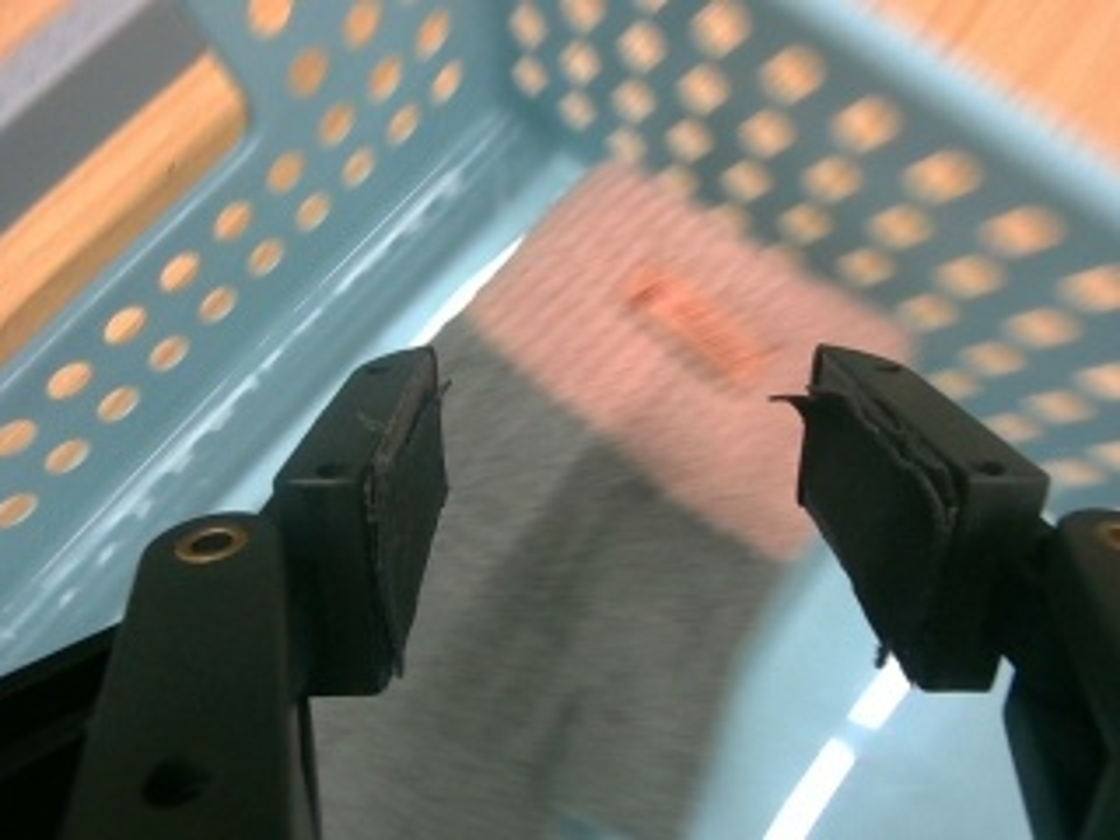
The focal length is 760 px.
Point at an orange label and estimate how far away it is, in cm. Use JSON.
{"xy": [673, 306], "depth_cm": 15.8}
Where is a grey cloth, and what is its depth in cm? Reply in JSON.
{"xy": [593, 596], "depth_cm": 15.6}
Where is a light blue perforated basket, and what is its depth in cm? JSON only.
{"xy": [1111, 334], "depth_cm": 12.2}
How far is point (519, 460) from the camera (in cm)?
15.8
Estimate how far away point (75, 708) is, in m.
0.07
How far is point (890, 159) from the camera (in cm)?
12.6
